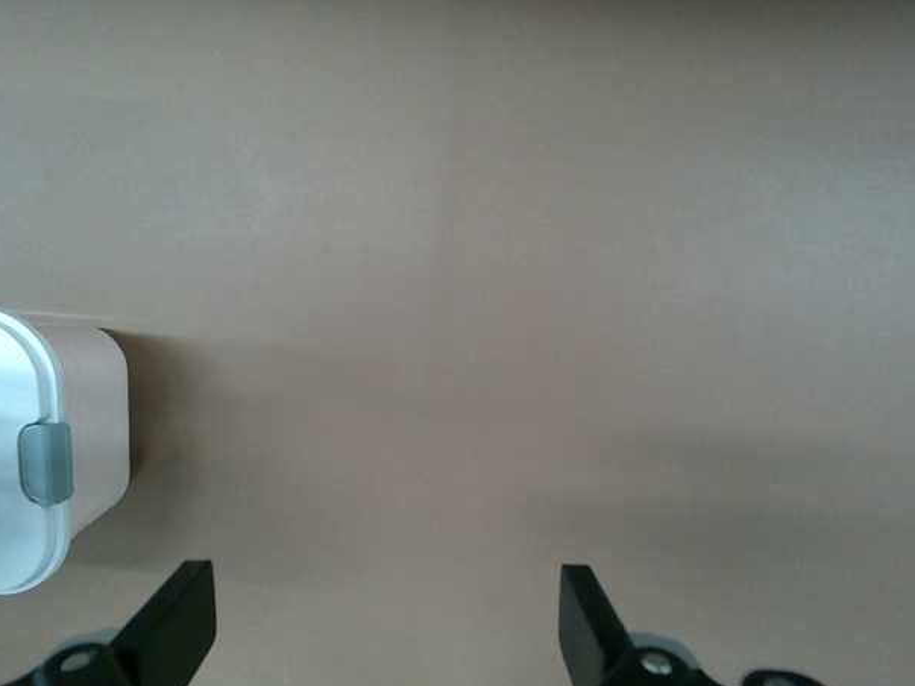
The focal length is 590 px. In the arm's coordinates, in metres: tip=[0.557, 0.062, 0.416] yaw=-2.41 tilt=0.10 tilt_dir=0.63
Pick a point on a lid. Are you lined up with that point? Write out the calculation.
Lid: at (6, 431)
Spot straight below the gripper: (459, 380)
Gap right in the image ≈ -0.344 m
Gap up in the image ≈ -0.019 m
Image right, in the arm's axes = (cos(yaw), sin(yaw)) = (cos(-2.41), sin(-2.41)) = (-0.744, -0.668)
Image up, in the arm's axes = (-sin(yaw), cos(yaw)) = (0.668, -0.744)
Move = gap right × image right + gap up × image up = -0.344 × (-0.744, -0.668) + (-0.019) × (0.668, -0.744) = (0.243, 0.244) m
Goal = tip + move = (0.557, 0.062) + (0.243, 0.244) = (0.800, 0.306) m
Distance to move = √(0.243² + 0.244²) = 0.344 m
Lined up (within 0.02 m)? 0.344 ≥ 0.02, so no
